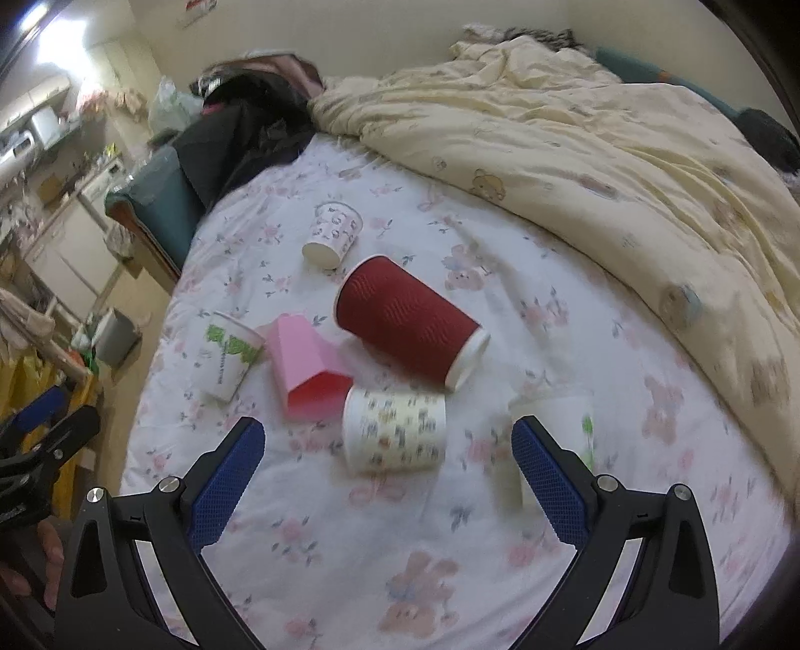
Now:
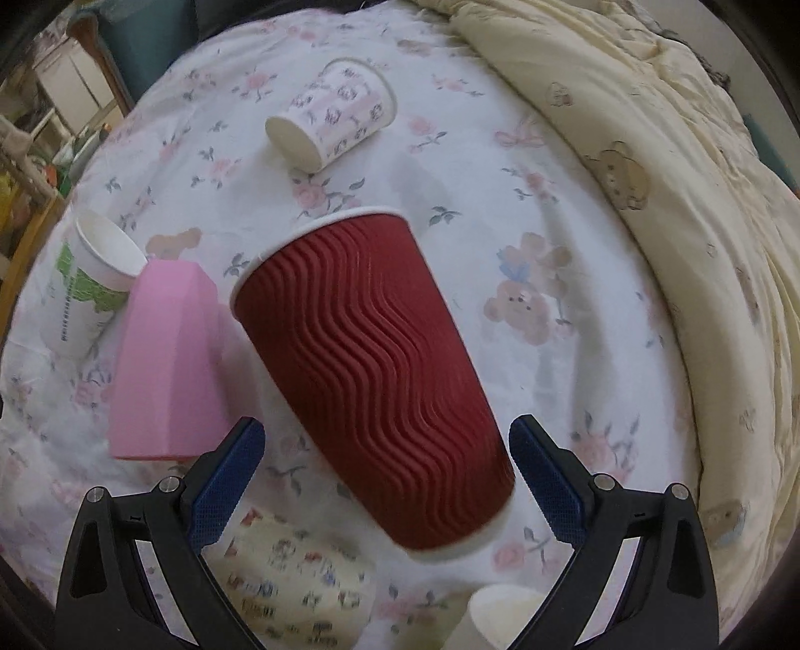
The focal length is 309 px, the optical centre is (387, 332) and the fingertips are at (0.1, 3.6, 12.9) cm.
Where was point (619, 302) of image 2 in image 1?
[514, 247]
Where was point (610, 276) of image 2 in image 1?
[503, 239]
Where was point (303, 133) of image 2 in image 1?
[326, 246]
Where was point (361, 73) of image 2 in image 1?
[337, 207]
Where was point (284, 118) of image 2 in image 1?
[313, 243]
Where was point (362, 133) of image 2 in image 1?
[351, 238]
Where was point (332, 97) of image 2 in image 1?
[330, 225]
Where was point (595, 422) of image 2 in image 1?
[527, 301]
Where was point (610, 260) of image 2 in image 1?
[501, 232]
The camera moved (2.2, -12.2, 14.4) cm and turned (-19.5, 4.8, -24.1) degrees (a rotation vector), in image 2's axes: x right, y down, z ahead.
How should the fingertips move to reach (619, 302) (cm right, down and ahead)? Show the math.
Match in image 1: (514, 247)
Lens distortion: noticeable, but triangulation still works here
Corrected for the turn = (514, 247) rotated by (19.5, -4.8, 24.1) degrees = (548, 191)
Shift in y = 191 - 302 = -111 px
Pixels from centre = 191 - 332 = -141 px
Depth = (focal length · move down - pixels from centre · move ahead) / shift = (309 · (-12.2) - (-141) · 14.4) / (-111) = (-3769.8 - (-2030.4)) / (-111) = -1739.4 / (-111) = 15.7 cm
Right of the camera ≈ 15.0 cm
Down from the camera ≈ -2.0 cm
From the fingertips = (right, down, depth) - fingertips = (15.0, -2.0, 15.7) - (0.1, 3.6, 12.9) = (14.9, -5.6, 2.8) cm
Would the fingertips close on that exact spot? no
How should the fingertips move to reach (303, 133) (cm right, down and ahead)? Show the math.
Match in image 1: (326, 246)
Lens distortion: too large to triangulate
Estimated depth ≈ 14.9 cm
Right of the camera ≈ -4.9 cm
Down from the camera ≈ -11.7 cm
From the fingertips = (right, down, depth) - fingertips = (-4.9, -11.7, 14.9) - (0.1, 3.6, 12.9) = (-5.0, -15.3, 2.0) cm
Would the fingertips close on that exact spot? no
